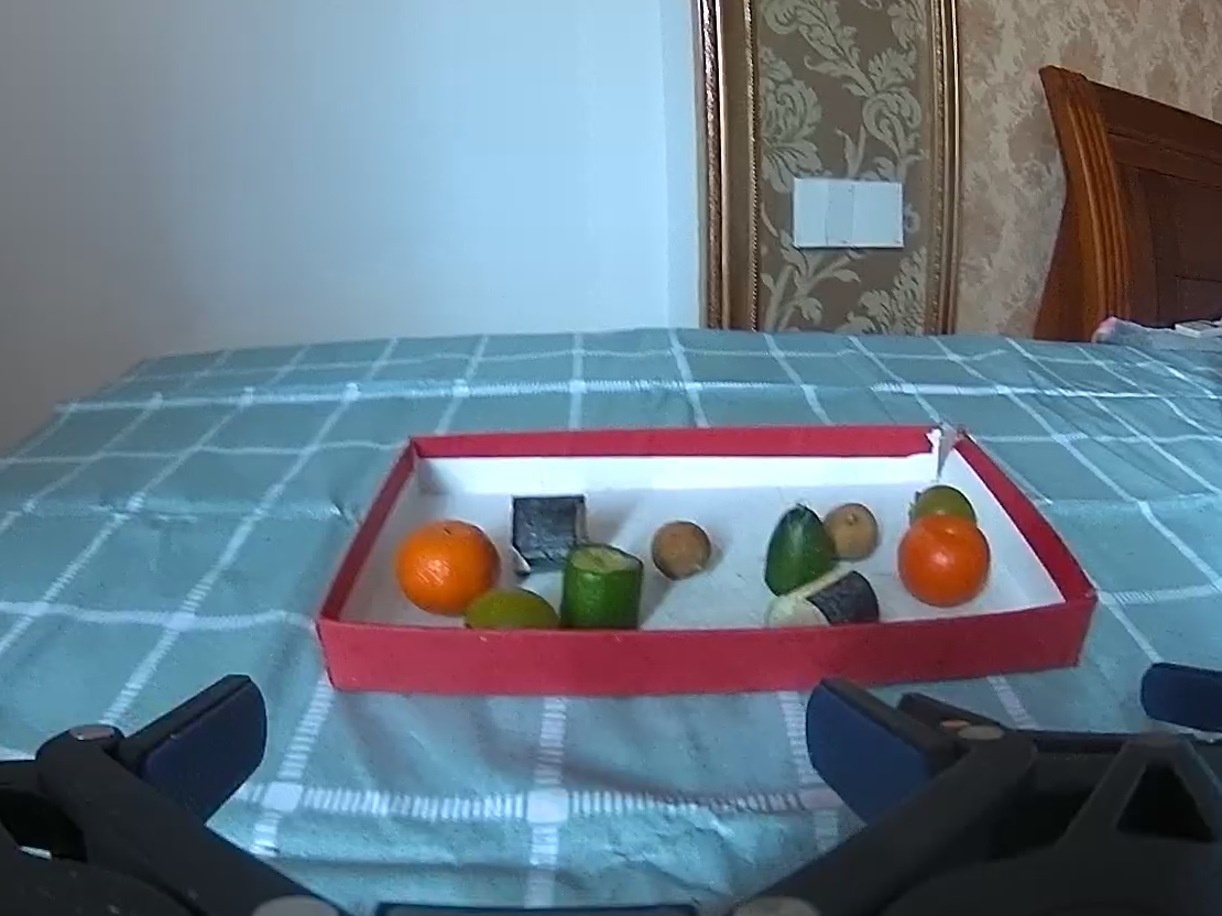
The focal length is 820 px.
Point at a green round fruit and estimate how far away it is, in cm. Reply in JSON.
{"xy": [519, 609], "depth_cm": 30.4}
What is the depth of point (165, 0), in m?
0.786
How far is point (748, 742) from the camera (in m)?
0.273
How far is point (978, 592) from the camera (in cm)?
32.9
